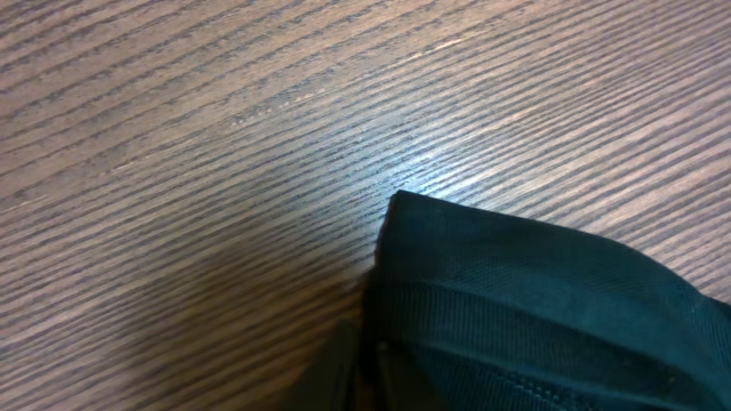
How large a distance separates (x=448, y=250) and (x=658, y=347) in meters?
0.071

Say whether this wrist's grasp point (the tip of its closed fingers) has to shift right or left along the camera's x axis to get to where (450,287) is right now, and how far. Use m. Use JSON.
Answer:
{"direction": "right", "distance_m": 0.026}

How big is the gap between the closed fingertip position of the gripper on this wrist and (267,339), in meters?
0.033

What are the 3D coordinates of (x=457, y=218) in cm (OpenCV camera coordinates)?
(2.9, 0.4, 11.8)

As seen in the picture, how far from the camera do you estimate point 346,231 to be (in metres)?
0.116

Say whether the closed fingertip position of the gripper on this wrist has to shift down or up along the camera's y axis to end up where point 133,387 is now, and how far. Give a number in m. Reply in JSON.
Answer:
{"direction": "down", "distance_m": 0.018}

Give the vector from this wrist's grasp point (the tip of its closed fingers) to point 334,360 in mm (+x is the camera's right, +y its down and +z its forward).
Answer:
(-5, -4, -24)

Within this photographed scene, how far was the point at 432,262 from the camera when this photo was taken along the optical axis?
0.113 meters

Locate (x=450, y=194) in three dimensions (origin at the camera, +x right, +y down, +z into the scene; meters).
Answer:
(0.027, -0.004, 0.120)

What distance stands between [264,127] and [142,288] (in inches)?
2.40

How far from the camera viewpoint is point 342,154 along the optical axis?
0.391 feet

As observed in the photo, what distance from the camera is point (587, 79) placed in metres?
0.128

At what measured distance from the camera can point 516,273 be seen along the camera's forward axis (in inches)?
4.48

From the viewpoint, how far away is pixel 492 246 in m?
0.116

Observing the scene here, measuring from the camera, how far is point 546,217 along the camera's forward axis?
12.1 centimetres

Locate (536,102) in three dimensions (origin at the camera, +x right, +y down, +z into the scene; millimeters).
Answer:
(58, -36, 126)

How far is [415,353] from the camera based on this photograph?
4.23 inches

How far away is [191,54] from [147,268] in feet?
0.230

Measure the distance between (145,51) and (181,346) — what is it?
0.309ft

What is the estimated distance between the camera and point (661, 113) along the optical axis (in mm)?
128

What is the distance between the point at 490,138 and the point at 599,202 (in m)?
0.042

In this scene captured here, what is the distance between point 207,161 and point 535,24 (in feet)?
0.399
